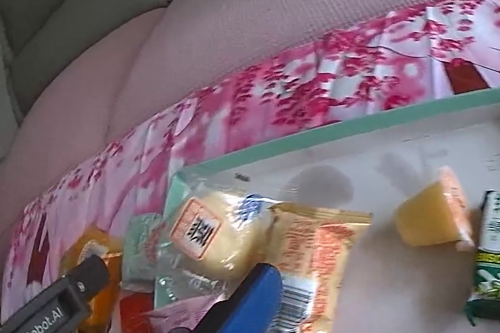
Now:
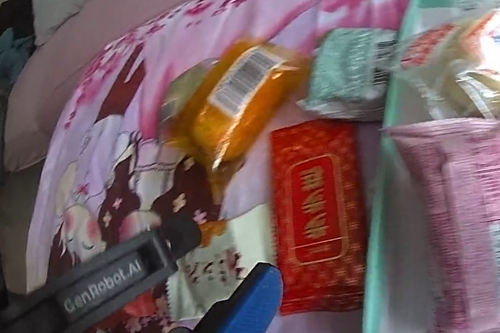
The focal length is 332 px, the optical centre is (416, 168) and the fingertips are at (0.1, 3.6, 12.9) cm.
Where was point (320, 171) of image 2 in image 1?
out of view
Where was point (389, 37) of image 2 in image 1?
[158, 222]
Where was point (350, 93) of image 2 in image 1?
[141, 275]
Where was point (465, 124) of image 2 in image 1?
[185, 304]
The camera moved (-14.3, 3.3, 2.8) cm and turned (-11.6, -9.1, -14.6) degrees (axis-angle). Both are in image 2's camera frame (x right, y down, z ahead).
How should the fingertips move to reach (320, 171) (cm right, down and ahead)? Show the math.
In image 1: out of view, so can't triangulate
Estimated depth ~ 18.2 cm
Right of the camera ~ -5.4 cm
Down from the camera ~ 0.1 cm
Offset = (right, down, depth) - fingertips = (-5.4, 0.1, 18.2) - (0.1, 3.6, 12.9) = (-5.5, -3.5, 5.3) cm
Would closing now pinch that exact spot? no
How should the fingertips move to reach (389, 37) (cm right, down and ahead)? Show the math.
In image 1: (158, 222)
Lens distortion: too large to triangulate
Estimated depth ~ 19.1 cm
Right of the camera ~ -1.6 cm
Down from the camera ~ -8.0 cm
Offset = (right, down, depth) - fingertips = (-1.6, -8.0, 19.1) - (0.1, 3.6, 12.9) = (-1.7, -11.6, 6.2) cm
Would closing now pinch that exact spot? no
